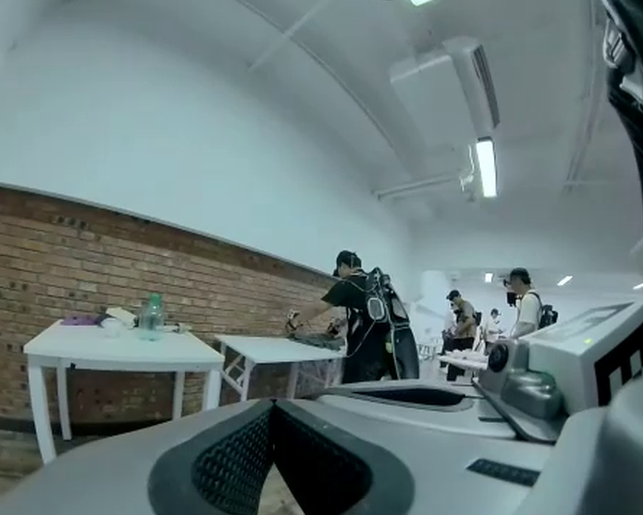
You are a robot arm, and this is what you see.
Input: the depth at the white rectangular tabletop at (122, 347)?
Output: Roughly 0.58 meters
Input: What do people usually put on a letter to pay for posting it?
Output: A postage stamp
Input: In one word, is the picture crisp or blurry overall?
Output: Blurry
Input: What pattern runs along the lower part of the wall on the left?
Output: Rows of bricks
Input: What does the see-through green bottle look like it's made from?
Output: It looks like it's made of clear plastic.
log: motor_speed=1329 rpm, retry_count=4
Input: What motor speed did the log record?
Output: 1329 rpm
